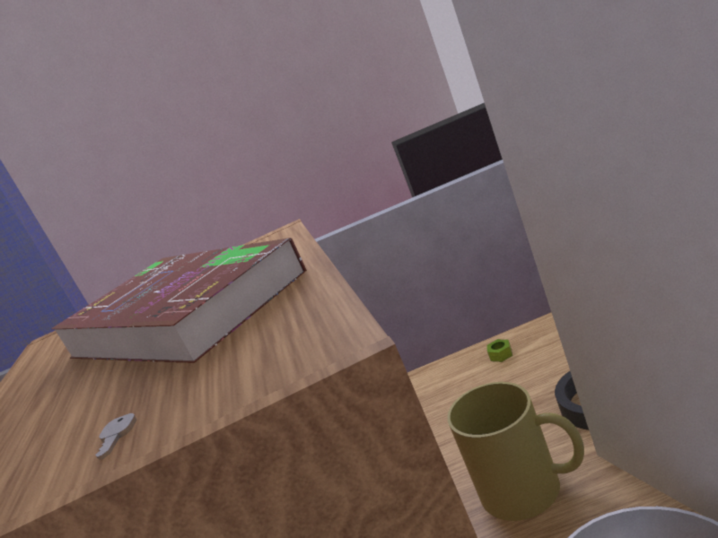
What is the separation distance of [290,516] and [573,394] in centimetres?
50.3

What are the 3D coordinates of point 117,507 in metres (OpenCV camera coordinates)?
(-0.125, 0.123, 0.322)

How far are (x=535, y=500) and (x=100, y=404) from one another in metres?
0.418

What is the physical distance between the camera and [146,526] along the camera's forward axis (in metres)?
0.328

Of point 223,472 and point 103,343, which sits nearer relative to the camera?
point 223,472

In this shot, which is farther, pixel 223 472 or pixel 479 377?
pixel 479 377

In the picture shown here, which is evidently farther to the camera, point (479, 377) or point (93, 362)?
point (479, 377)

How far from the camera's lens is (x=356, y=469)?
0.349m

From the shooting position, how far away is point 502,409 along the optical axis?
66.3 centimetres

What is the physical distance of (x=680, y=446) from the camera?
525 mm

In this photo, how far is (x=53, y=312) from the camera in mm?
1674

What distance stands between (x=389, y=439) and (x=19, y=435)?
26.1 cm

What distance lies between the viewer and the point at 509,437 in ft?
1.909

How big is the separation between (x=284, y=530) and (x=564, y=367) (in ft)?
1.833

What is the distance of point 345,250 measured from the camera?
1081mm

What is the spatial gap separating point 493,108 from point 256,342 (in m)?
0.279

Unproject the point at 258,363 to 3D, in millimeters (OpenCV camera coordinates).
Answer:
(-61, 58, 380)

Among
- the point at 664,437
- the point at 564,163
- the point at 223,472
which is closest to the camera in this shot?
the point at 223,472

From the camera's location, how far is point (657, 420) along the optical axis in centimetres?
53.5

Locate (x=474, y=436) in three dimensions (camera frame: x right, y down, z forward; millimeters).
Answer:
(109, 158, 588)

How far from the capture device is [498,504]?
0.617 m

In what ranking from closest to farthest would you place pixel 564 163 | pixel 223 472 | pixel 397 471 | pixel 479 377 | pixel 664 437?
pixel 223 472 < pixel 397 471 < pixel 564 163 < pixel 664 437 < pixel 479 377

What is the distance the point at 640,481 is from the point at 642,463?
0.091 feet
